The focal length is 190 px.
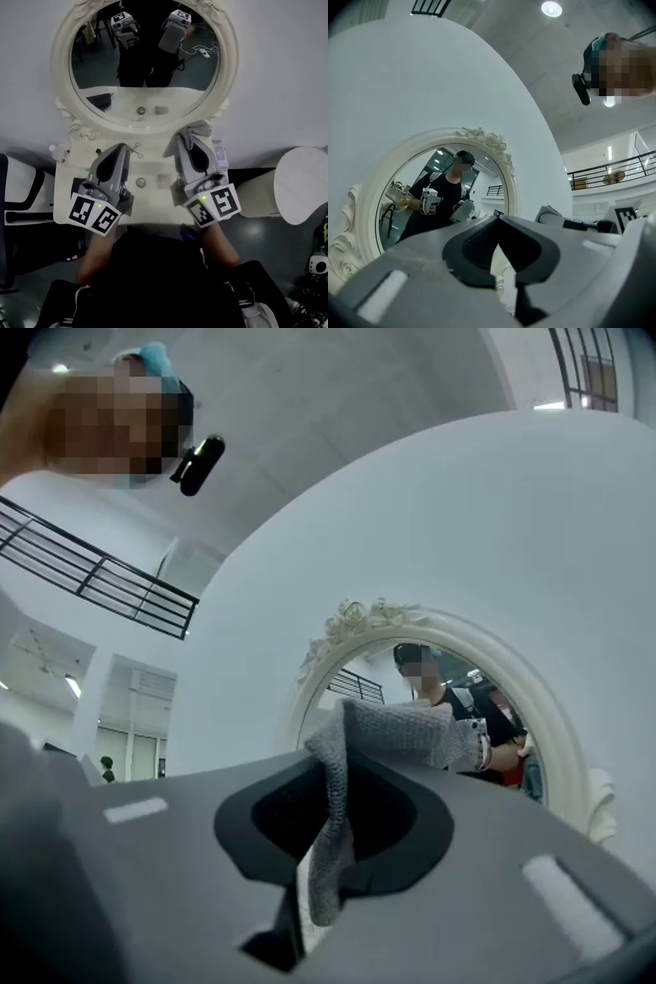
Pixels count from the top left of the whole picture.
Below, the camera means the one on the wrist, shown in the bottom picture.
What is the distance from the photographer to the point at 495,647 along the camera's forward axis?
20.2 centimetres

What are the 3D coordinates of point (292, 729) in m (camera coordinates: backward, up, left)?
(-0.409, -0.162, 0.078)

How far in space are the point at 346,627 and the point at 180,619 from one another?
9.607ft

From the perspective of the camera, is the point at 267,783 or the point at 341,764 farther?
the point at 341,764

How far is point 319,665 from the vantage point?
1.332 feet

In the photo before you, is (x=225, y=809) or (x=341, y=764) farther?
(x=341, y=764)

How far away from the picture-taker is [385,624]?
1.069 feet

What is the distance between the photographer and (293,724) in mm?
411

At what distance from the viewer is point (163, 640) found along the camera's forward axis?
76.24 inches

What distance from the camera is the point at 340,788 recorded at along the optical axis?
86 mm

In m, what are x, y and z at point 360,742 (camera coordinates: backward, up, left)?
(-0.099, -0.047, -0.017)

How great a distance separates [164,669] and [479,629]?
2.63m

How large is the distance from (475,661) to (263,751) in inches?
20.31

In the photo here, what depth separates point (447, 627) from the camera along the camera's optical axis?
0.828 feet

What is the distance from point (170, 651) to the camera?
198.1 cm
